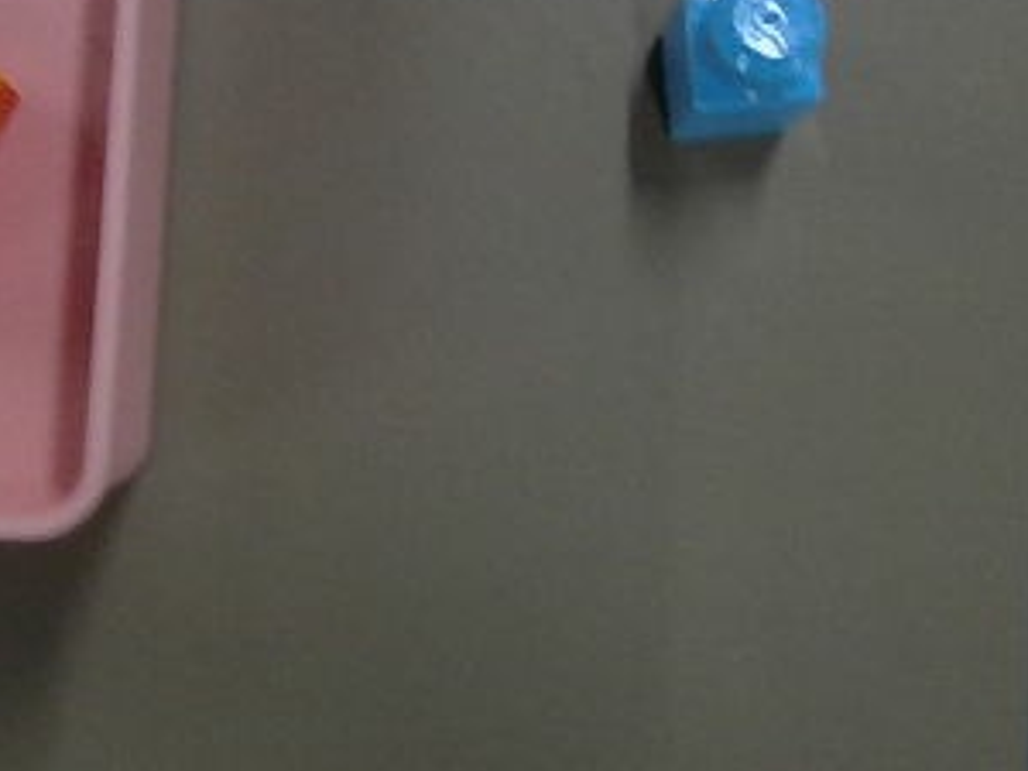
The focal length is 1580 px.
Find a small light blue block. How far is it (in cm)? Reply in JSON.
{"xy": [748, 39], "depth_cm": 37.7}
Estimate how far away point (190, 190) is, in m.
0.414
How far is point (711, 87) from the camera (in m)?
0.384
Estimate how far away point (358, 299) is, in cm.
41.2
